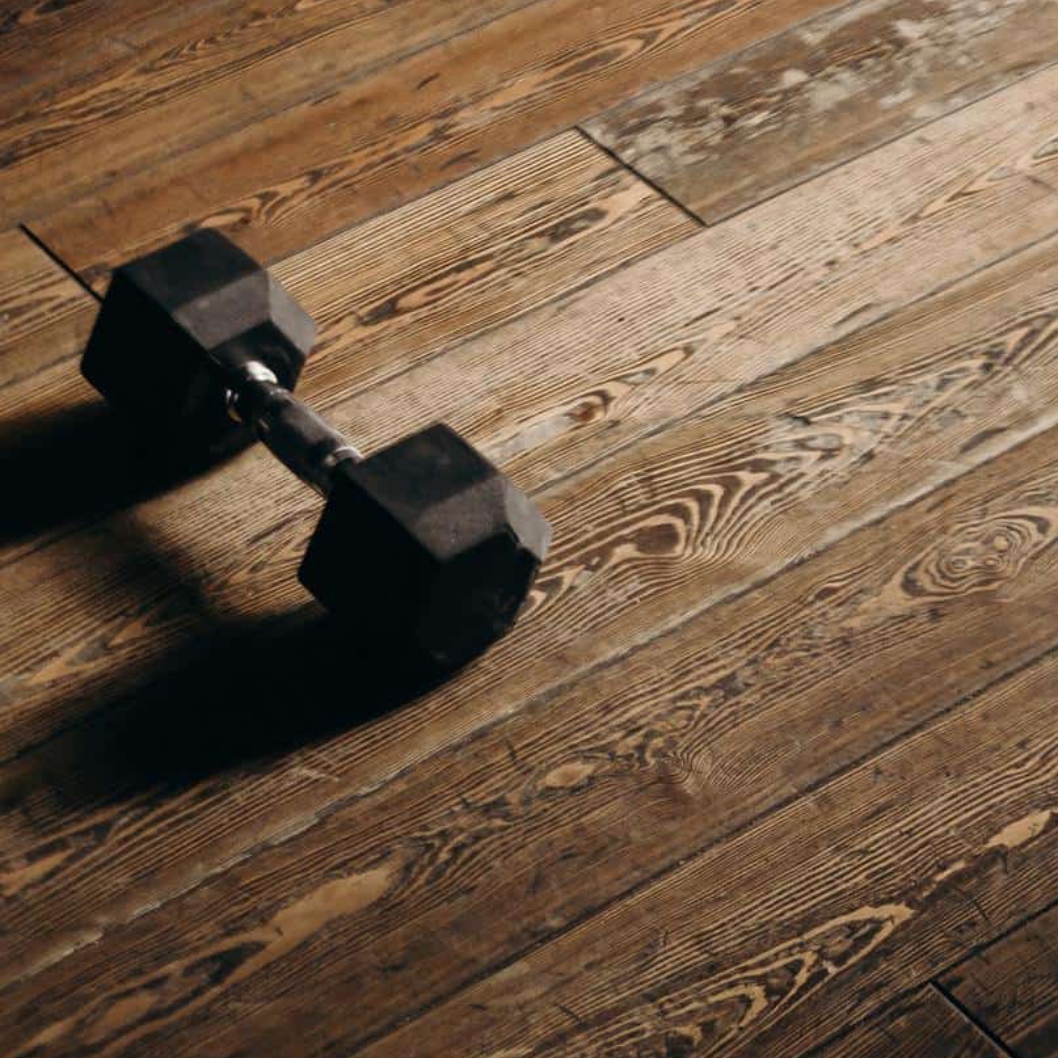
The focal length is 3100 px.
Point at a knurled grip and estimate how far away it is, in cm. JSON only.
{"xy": [289, 426], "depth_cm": 156.0}
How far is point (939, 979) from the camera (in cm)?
147.7
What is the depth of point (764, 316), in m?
1.72
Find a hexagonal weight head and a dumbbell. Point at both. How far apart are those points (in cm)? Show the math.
Hexagonal weight head: pixel (428, 547), depth ≈ 148.9 cm
Dumbbell: pixel (379, 509), depth ≈ 149.6 cm
Difference in the image plane ≈ 3.0 cm
Depth difference = 149.6 - 148.9 = 0.7 cm
Straight-line distance = sqrt(difference in the image plane^2 + depth difference^2) = sqrt(3.0^2 + 0.7^2) = 3.1 cm
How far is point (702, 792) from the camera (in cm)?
152.9
